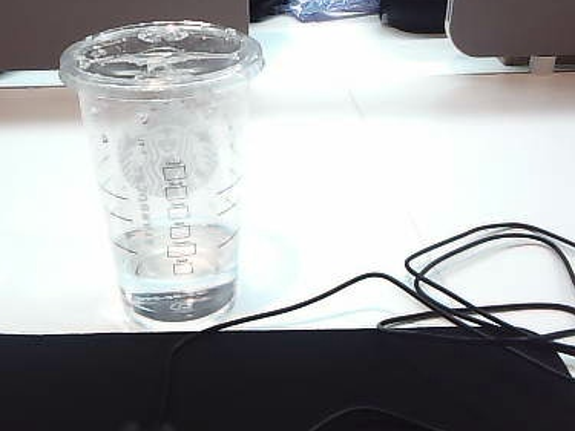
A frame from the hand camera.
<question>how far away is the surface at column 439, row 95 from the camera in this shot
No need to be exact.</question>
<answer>0.69 m</answer>
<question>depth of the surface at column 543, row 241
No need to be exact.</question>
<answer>0.46 m</answer>
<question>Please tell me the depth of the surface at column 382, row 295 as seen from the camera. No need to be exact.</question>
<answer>0.40 m</answer>
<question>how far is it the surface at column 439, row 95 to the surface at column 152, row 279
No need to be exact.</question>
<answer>0.43 m</answer>
